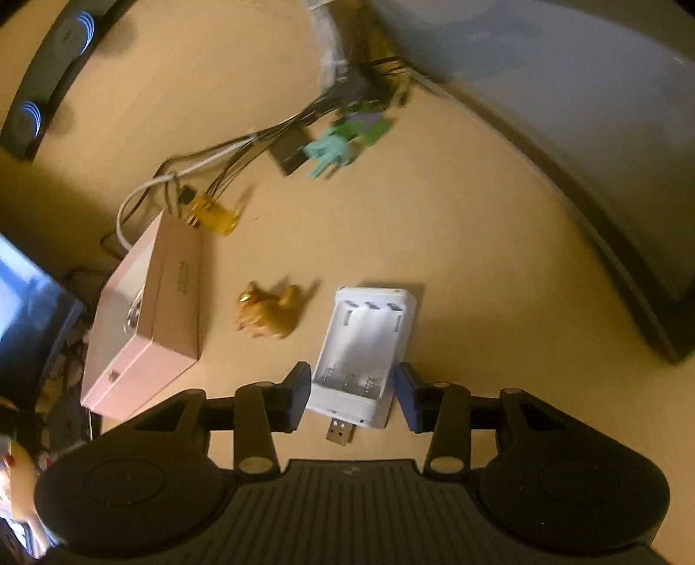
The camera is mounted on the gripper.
What distance is the white battery charger at (x=363, y=353) from the camera at in inches?
7.3 inches.

How much is the distance from the white battery charger at (x=363, y=353) to point (x=590, y=213) in inches?
5.8 inches.

What's the distance from my viewpoint to point (x=318, y=236) in inches?
10.5 inches.

Depth of point (x=382, y=334) from the viewer in inches?
7.3 inches.

Work out how far point (x=335, y=46) is from the camera's viewpoint. [inches]
11.4 inches.

Could you estimate how far point (x=326, y=304) is from the camera in inches?
9.1 inches.

Compute the depth difference, point (x=200, y=97) minus point (x=328, y=392). [inches]
5.9 inches.

